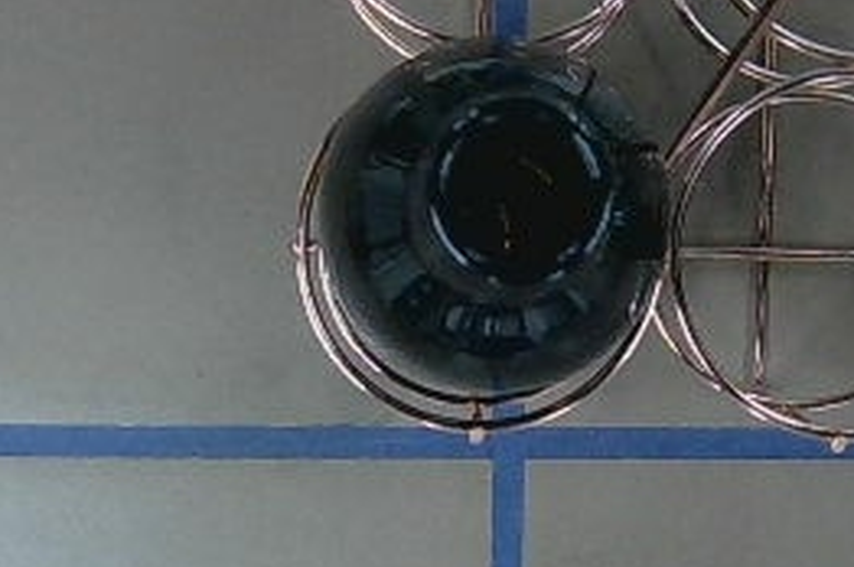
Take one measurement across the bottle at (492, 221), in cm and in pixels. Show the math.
Actual span ≈ 7.0 cm
Edge pixels: (314, 221), (663, 221)
Span in pixels = 663 - 314 = 349 px
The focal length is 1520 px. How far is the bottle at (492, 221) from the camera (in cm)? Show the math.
Depth = focal length * actual span / span in pixels = 1520 * 7.0 / 349 = 30.5 cm
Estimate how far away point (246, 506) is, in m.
0.467
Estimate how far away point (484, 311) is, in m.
0.294
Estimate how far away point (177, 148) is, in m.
0.457
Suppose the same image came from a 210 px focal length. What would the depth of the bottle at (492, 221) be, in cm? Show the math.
Depth = focal length * actual span / span in pixels = 210 * 7.0 / 349 = 4.2 cm
